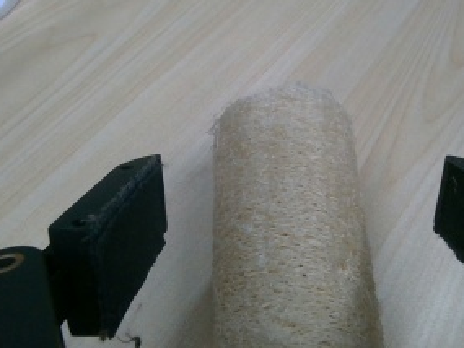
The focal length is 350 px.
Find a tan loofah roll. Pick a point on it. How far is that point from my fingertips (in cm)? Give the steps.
Where the fingertips would meet: pixel (300, 176), depth ≈ 11.4 cm
Tan loofah roll: pixel (292, 278), depth ≈ 8.6 cm
Forward = object depth − fingertip depth = 8.6 − 11.4 = -2.8 cm
Right of the fingertips ≈ -0.4 cm
Down from the fingertips ≈ 2.3 cm
Distance = √(forward² + right² + down²) = √((-2.8)² + (-0.4)² + 2.3²) = 3.6 cm
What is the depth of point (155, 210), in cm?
8.9
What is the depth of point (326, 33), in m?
0.195
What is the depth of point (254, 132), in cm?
10.7
